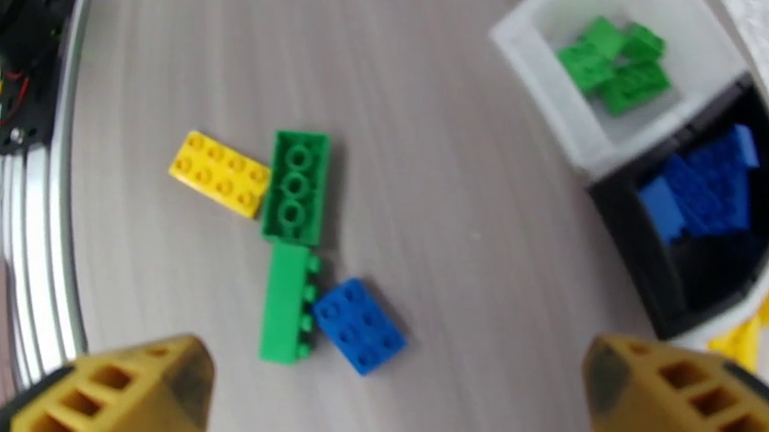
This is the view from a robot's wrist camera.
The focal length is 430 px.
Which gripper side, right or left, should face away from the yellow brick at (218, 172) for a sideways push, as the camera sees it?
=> right
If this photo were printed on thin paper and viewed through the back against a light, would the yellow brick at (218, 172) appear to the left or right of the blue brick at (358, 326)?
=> right
